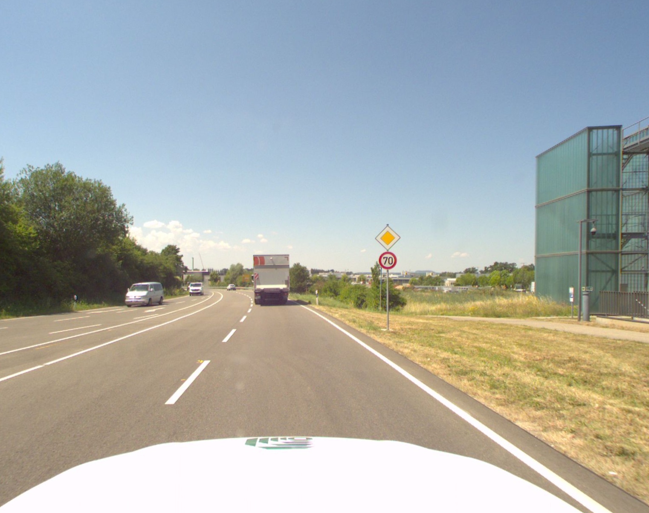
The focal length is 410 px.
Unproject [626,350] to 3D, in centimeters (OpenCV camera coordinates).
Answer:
(619, 198, 944)

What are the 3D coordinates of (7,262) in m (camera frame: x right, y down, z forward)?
(-24.75, 0.39, 29.27)

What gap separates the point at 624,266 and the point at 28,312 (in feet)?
112

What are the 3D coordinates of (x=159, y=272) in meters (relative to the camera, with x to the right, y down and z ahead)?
(-25.95, 2.51, 61.31)

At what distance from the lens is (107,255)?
131 ft

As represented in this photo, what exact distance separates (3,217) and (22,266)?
20.3 ft

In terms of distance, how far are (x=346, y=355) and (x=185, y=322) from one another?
32.8 ft

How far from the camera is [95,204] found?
32.6m

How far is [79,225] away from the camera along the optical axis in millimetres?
31719

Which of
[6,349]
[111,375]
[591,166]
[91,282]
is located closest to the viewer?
[111,375]

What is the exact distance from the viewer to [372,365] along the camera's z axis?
7333mm

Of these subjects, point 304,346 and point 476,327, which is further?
point 476,327

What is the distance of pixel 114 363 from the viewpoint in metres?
7.52

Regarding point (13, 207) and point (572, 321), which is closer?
point (572, 321)

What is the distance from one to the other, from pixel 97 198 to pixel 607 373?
1463 inches

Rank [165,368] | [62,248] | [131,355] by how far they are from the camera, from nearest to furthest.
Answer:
[165,368], [131,355], [62,248]

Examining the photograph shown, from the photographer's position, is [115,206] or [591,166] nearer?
[591,166]

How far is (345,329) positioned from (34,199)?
34.9m

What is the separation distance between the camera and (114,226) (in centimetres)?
3466

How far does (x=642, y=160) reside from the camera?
83.8 ft

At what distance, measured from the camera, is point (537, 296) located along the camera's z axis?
30518 mm

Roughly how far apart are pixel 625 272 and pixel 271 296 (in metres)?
21.8

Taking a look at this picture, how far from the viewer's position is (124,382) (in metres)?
5.95
